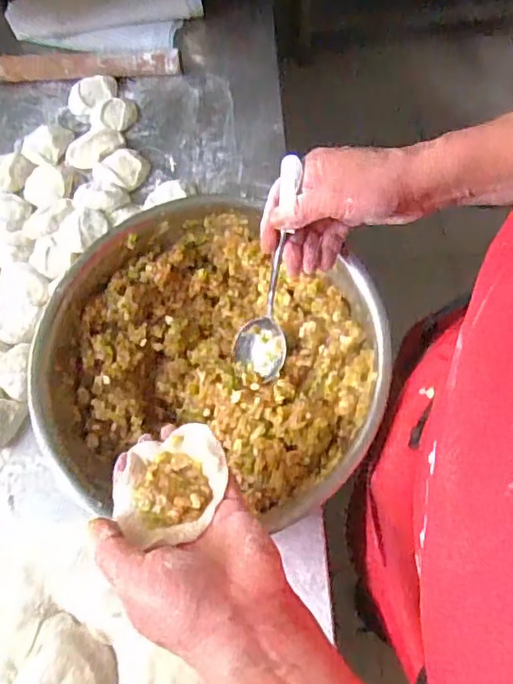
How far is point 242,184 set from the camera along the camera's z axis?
1.850ft

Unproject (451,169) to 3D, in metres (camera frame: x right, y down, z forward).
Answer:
(0.123, -0.110, 0.353)

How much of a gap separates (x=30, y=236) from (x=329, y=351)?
0.309 m

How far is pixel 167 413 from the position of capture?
1.607 ft

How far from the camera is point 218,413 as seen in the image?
46.2 cm

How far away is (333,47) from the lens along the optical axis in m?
1.554

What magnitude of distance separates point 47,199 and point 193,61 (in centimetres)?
28.1

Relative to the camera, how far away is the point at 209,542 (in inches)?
13.53

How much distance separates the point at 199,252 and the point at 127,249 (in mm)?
61

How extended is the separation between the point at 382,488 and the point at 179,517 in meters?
0.133

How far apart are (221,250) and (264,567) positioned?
0.269 meters

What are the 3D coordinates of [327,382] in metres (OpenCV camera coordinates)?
(0.054, 0.029, 0.447)

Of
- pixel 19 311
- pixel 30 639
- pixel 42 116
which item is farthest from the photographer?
pixel 42 116

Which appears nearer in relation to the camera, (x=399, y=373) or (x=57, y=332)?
(x=57, y=332)

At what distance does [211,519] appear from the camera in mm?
355

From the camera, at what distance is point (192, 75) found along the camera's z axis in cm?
60.4

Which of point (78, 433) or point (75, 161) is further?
point (75, 161)

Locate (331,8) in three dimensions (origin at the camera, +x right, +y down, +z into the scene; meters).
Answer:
(0.195, -0.872, 1.415)

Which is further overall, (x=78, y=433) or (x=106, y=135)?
(x=106, y=135)

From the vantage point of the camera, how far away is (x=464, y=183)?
0.359 meters

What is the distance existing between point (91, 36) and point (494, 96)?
151.1 cm

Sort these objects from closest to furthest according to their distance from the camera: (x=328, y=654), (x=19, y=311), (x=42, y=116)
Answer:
(x=328, y=654) → (x=19, y=311) → (x=42, y=116)

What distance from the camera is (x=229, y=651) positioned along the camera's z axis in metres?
0.279
